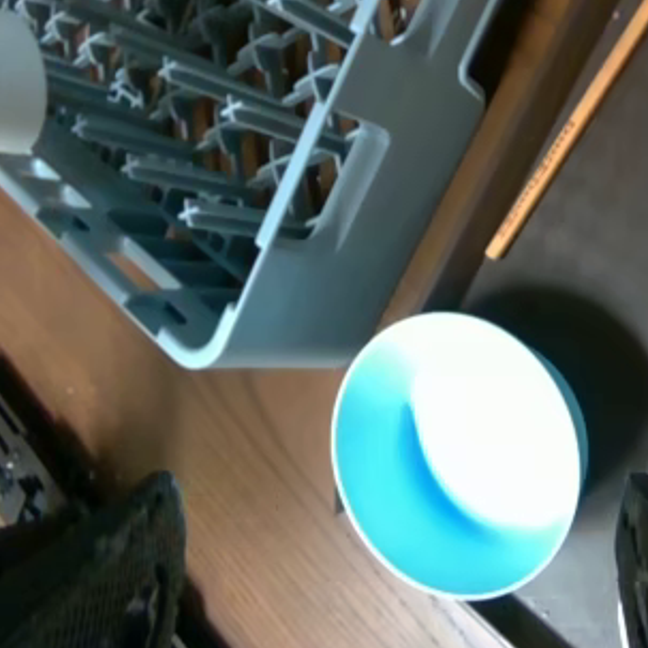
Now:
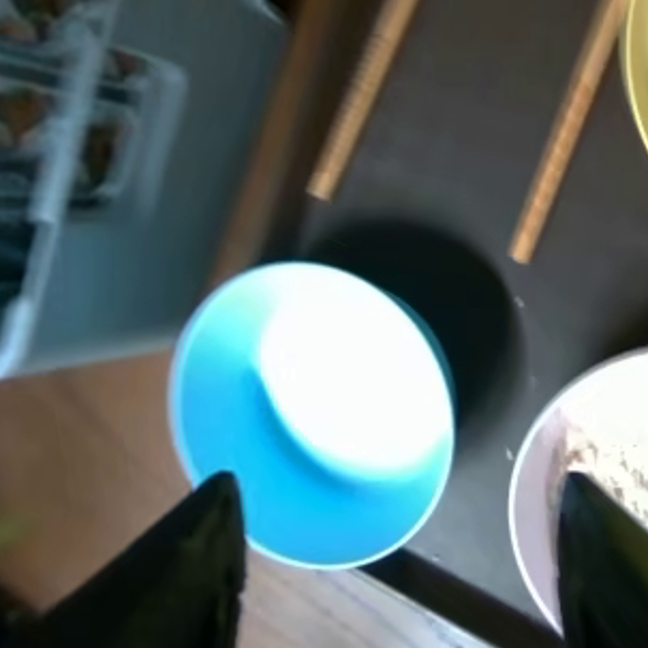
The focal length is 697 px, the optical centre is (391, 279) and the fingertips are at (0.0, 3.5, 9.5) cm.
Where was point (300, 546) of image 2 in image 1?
[420, 568]
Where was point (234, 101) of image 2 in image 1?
[427, 161]
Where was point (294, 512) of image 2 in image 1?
[421, 538]
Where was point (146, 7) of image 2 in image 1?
[367, 78]
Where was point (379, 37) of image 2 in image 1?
[567, 120]
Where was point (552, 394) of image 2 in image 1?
out of view
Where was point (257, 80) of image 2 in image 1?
[451, 145]
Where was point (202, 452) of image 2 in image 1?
[349, 468]
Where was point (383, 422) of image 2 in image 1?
[516, 476]
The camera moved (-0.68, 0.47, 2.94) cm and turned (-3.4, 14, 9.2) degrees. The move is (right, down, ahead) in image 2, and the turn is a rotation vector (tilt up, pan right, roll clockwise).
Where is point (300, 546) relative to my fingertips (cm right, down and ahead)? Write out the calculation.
Same point in image 1: (420, 568)
Lens distortion: small, but the point shifts too little to triangulate reliably
Depth by eye ≈ 27.9 cm
Right of the camera = (x - centre x) · depth / focal length = (300 - 391) · 27.9 / 697 = -3.6 cm
Down from the camera = (y - centre y) · depth / focal length = (546 - 279) · 27.9 / 697 = 10.7 cm
From the fingertips = (right, down, depth) - fingertips = (-3.6, 10.7, 27.9) - (0.0, 3.5, 9.5) = (-3.6, 7.2, 18.4) cm
Would closing now pinch that exact spot? no
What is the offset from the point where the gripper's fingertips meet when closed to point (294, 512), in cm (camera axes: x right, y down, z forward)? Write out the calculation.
Same point in image 1: (421, 538)
Lens distortion: small, but the point shifts too little to triangulate reliably
Depth by eye ≈ 29.6 cm
Right of the camera = (x - centre x) · depth / focal length = (294 - 391) · 29.6 / 697 = -4.1 cm
Down from the camera = (y - centre y) · depth / focal length = (512 - 279) · 29.6 / 697 = 9.9 cm
From the fingertips = (right, down, depth) - fingertips = (-4.1, 9.9, 29.6) - (0.0, 3.5, 9.5) = (-4.1, 6.4, 20.1) cm
Would closing now pinch that exact spot? no
